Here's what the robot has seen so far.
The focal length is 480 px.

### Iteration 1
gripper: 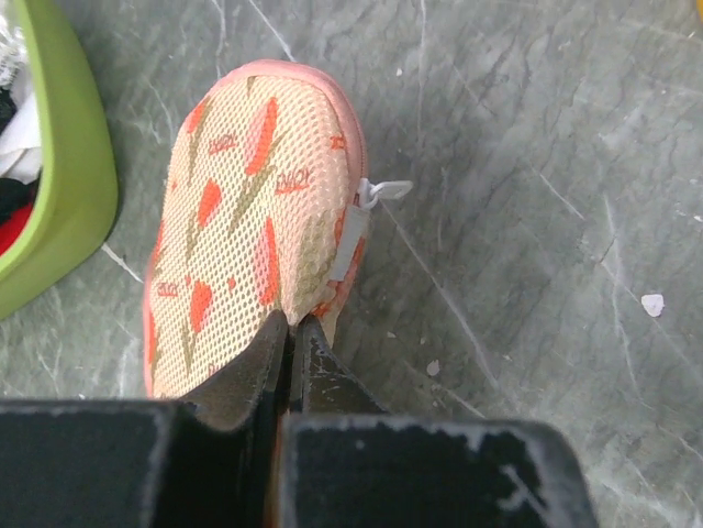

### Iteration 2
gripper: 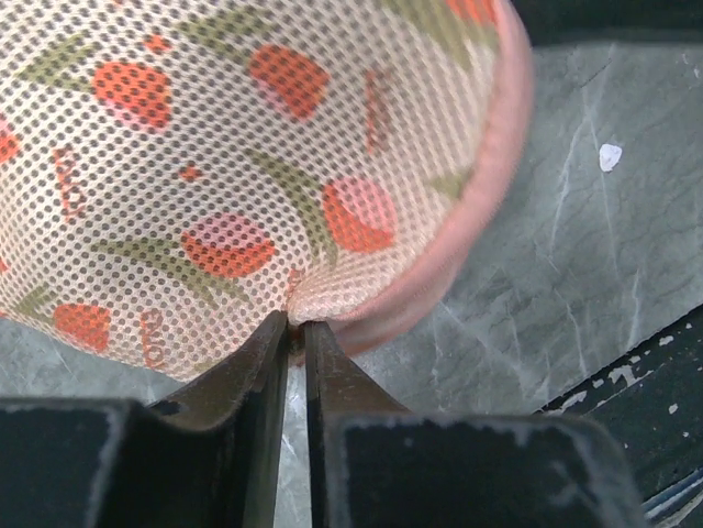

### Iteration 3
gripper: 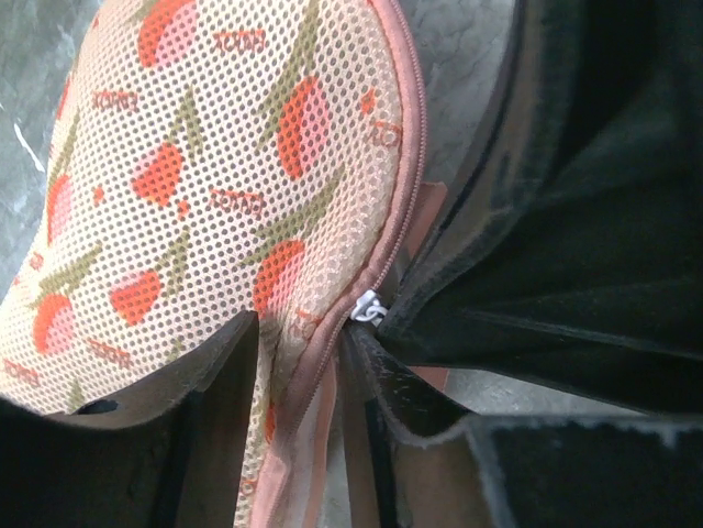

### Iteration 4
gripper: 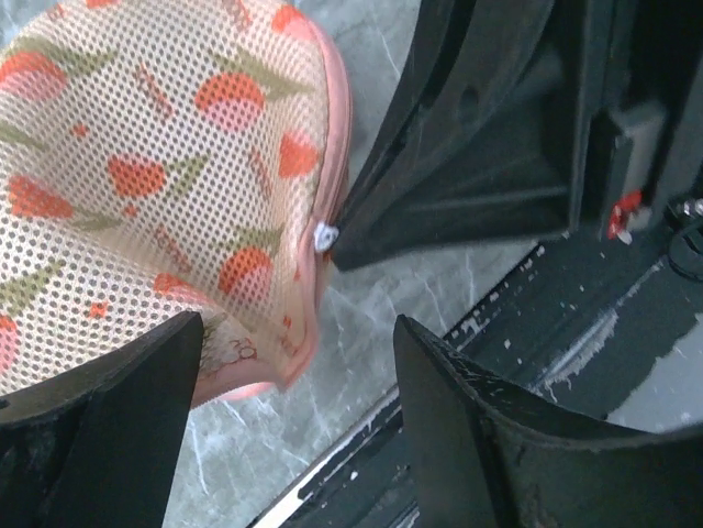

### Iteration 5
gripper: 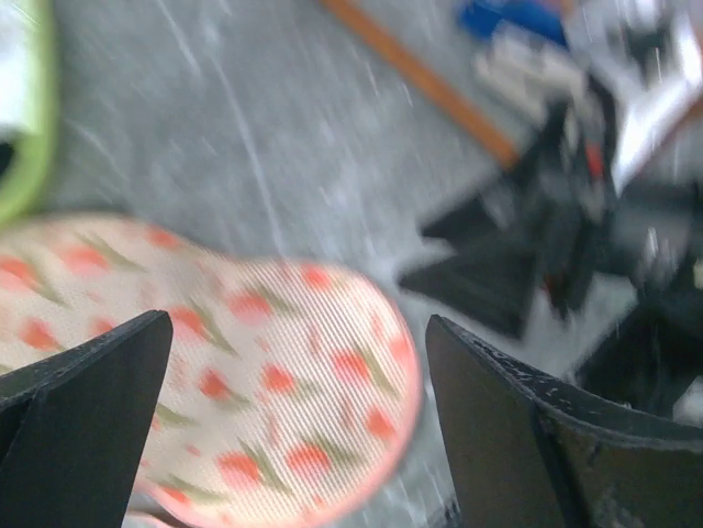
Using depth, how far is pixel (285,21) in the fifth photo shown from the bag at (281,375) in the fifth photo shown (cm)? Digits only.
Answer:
31.9
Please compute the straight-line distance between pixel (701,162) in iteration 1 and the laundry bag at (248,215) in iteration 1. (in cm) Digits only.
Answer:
20.8
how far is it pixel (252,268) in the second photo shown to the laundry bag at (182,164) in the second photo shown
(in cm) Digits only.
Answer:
3.7
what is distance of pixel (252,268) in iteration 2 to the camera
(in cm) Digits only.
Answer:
14.6
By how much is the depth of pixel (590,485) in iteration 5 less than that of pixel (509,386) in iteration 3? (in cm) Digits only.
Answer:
13.1
